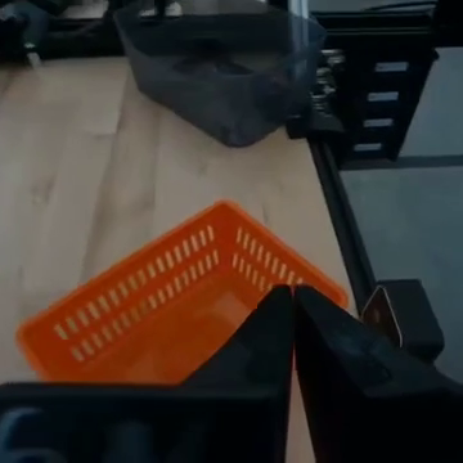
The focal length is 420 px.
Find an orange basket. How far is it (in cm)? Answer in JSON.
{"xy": [147, 320], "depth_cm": 29.1}
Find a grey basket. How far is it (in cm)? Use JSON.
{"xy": [224, 58], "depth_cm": 54.6}
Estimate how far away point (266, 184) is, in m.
0.392
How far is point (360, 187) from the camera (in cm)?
170.2
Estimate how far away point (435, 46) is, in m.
0.583
